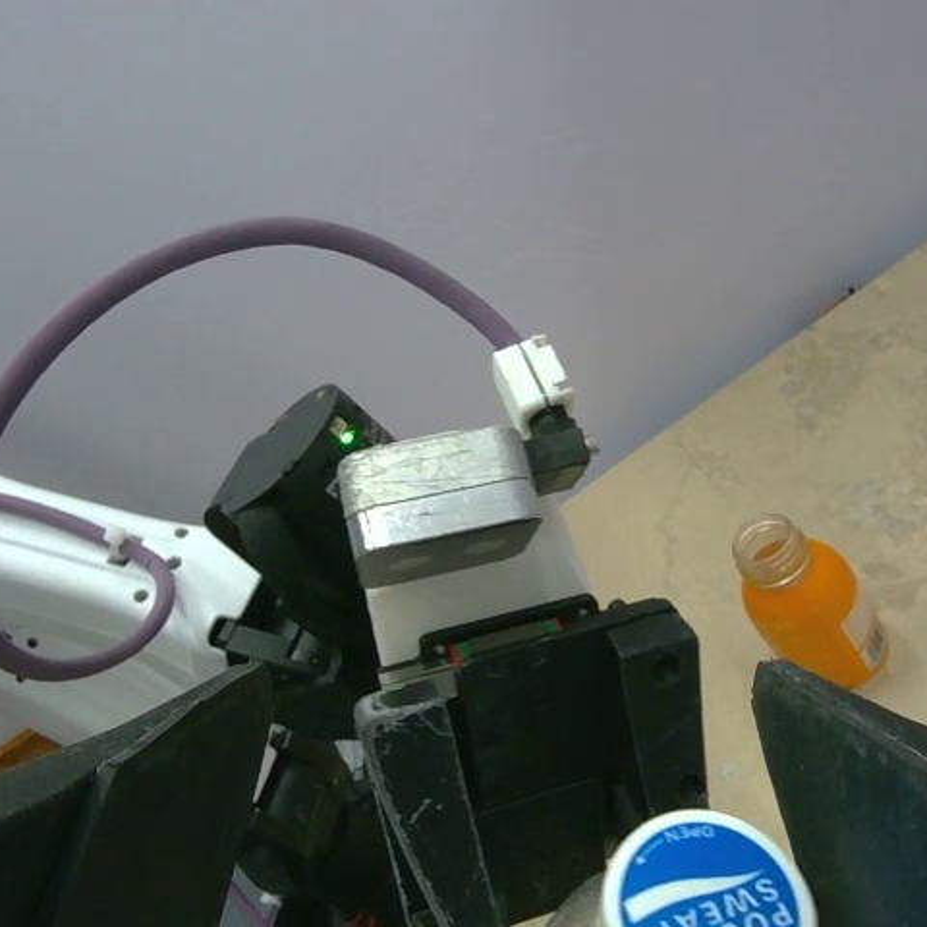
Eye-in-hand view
Looking at the picture, is the orange bottle near (808, 607) to the right or to the left of the fingertips?
Answer:
Right
Is the end effector offset to the right relative to the blue-white cap near (700, 870)? Reply YES or NO.
Answer:
NO
Which way, closer to the camera or farther from it, must the blue-white cap near (700, 870) be carried to arrive at the orange bottle near (808, 607)?
Answer:
Farther
